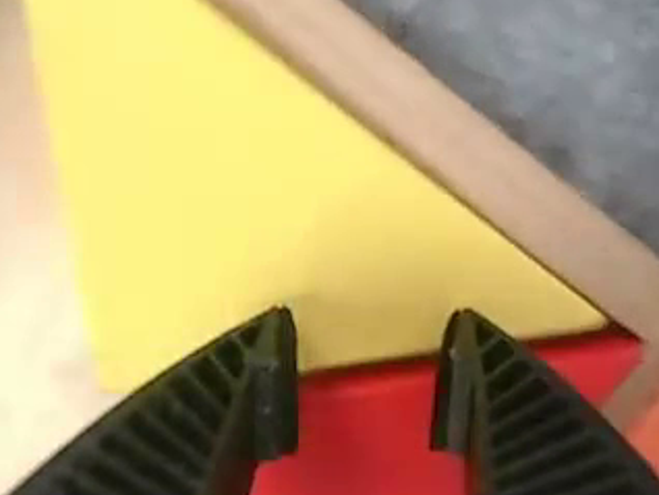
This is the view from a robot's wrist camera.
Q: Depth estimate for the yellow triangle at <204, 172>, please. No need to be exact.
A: 12 cm
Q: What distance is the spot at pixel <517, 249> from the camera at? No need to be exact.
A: 13 cm
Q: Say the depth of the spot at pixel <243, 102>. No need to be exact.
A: 12 cm
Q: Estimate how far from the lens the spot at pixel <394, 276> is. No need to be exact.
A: 13 cm
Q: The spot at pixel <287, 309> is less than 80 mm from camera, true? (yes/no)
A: no
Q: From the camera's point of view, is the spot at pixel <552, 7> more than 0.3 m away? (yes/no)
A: no
